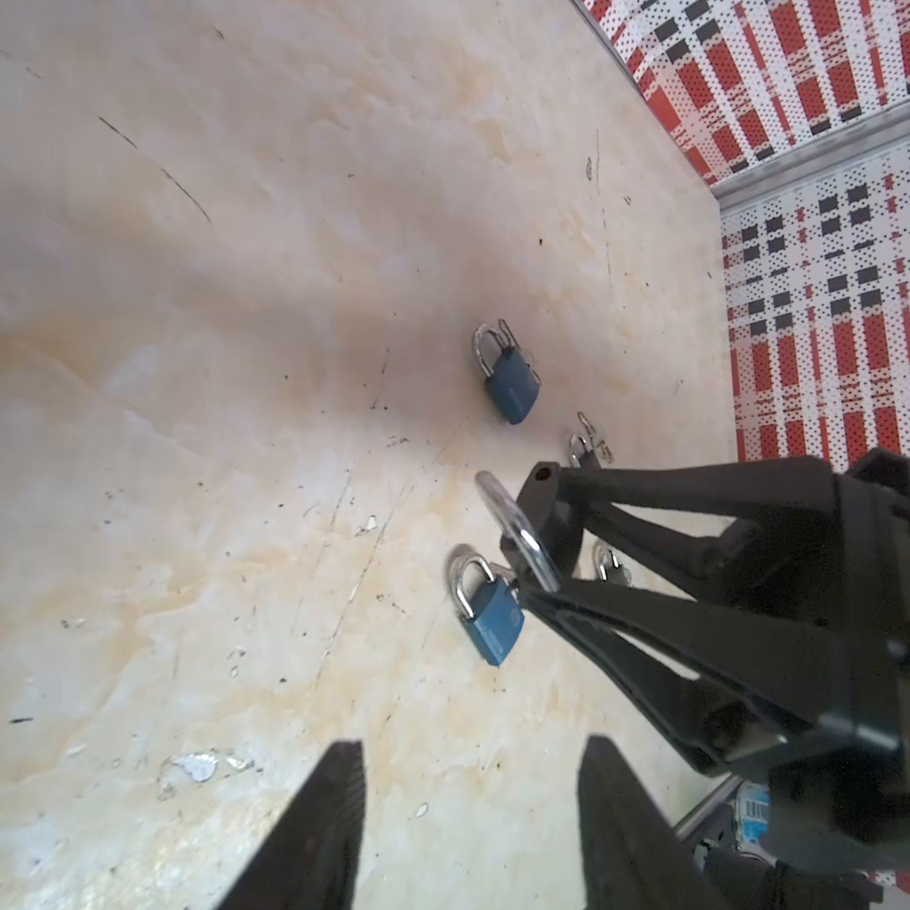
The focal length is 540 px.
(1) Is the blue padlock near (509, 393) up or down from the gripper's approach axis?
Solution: down
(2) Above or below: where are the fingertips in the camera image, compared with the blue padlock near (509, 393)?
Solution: below
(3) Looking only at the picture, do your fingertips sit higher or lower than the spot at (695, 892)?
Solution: higher
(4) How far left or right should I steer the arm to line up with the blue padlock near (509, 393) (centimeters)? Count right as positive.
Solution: 3.0
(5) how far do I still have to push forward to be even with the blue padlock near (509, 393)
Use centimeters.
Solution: 27.4
